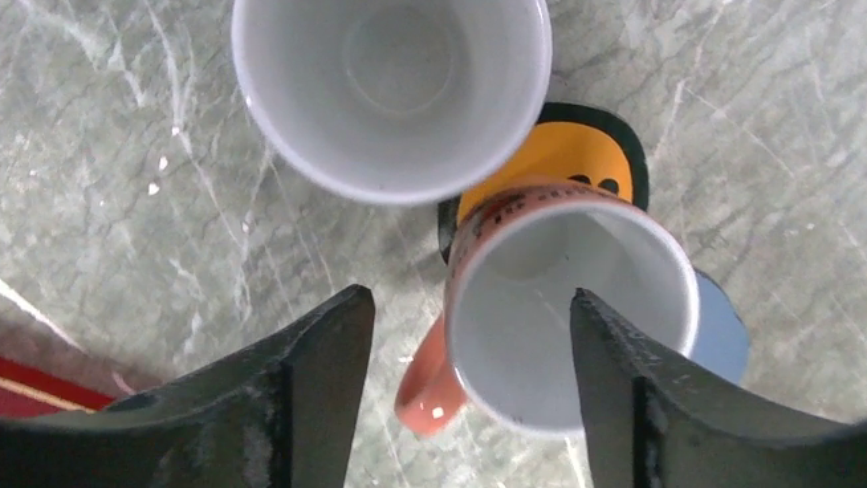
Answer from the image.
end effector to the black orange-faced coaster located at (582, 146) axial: 3.5 in
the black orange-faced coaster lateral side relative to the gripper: right
